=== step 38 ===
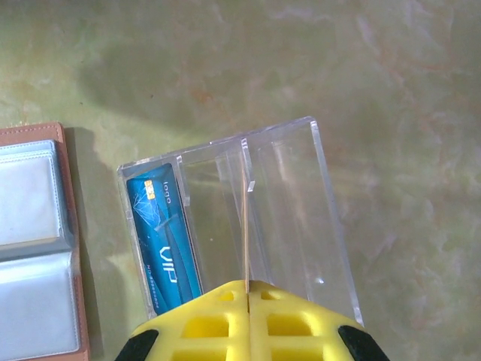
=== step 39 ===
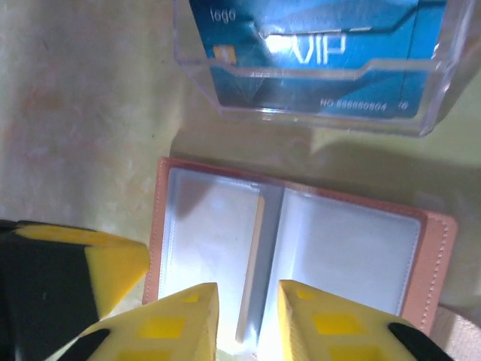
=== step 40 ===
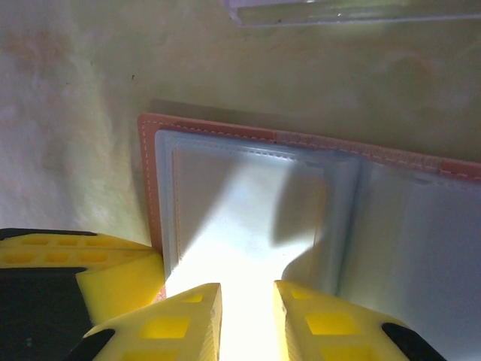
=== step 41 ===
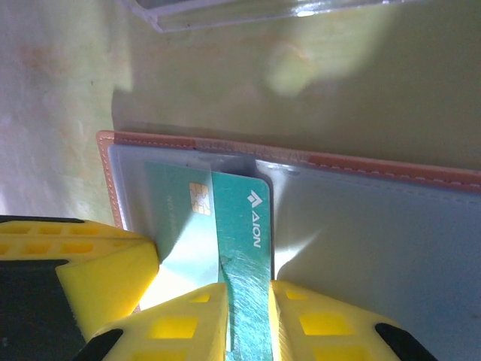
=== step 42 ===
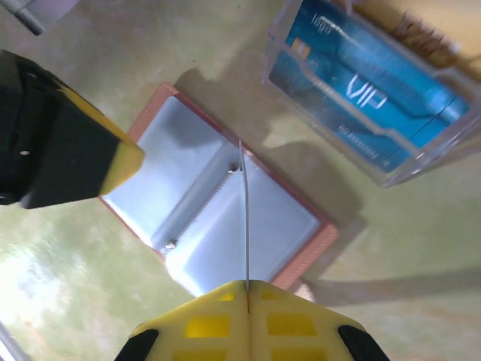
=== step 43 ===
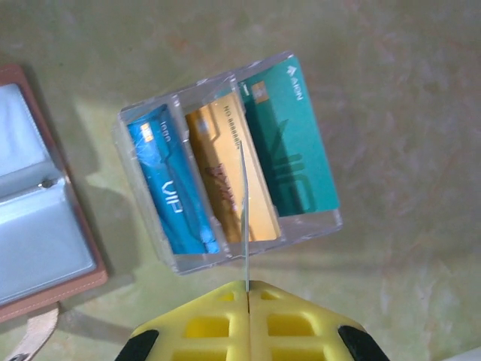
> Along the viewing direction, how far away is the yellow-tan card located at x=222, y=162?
About 17.5 cm
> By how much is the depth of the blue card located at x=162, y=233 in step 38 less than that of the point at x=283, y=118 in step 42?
3.5 cm
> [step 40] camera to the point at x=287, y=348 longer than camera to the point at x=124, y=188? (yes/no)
No
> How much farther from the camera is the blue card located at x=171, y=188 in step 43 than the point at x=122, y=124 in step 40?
5.2 cm
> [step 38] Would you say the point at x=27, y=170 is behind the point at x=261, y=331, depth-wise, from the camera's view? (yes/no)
Yes
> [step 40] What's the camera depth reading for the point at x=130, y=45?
About 11.6 cm
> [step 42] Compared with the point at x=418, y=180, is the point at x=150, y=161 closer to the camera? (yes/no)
No
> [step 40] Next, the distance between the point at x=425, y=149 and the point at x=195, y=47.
About 7.7 cm
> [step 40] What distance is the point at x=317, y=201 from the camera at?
About 8.0 cm
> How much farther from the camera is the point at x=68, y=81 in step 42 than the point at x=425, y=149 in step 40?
16.8 cm
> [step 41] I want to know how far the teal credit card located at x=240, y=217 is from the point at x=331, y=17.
About 5.9 cm
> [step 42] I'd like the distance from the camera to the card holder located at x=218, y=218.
About 19.4 cm
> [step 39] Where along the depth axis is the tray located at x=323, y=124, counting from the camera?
About 14.5 cm
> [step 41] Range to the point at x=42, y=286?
About 8.6 cm
